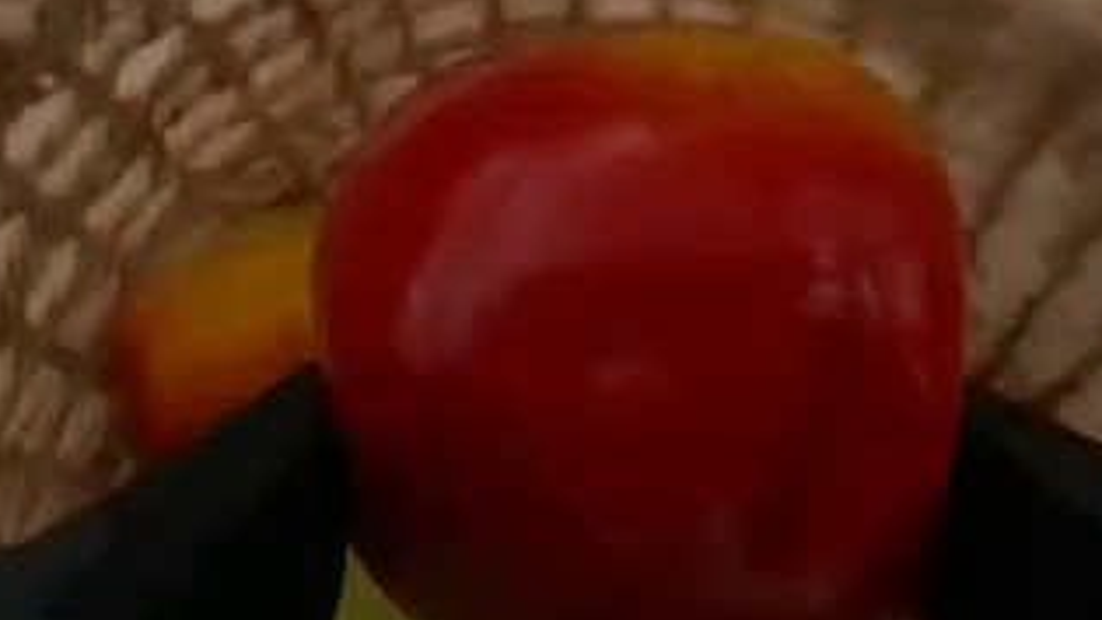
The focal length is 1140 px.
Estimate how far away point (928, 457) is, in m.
0.086
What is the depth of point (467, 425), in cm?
8.4
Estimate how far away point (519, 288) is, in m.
0.082
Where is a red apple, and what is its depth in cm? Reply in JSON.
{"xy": [631, 348], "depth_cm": 8.1}
